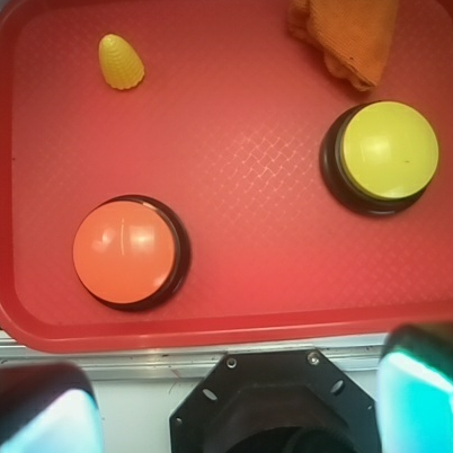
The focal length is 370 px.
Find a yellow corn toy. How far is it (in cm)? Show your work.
Position in the image: (121, 62)
Endpoints: (105, 35), (132, 88)
Size in pixels = √((132 − 105)² + (88 − 35)²) = 59 px
Real size ≈ 4.2 cm
Distance = focal length × real size ÷ size in pixels = 370 × 4.2 ÷ 59 = 26.3 cm
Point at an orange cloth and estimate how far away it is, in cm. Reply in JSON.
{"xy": [345, 21], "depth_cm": 26.2}
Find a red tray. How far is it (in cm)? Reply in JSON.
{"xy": [238, 314], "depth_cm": 28.5}
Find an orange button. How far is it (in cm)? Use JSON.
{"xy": [129, 251], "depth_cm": 24.9}
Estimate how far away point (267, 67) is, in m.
0.296
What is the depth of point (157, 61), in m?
0.296
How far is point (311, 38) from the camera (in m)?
0.287
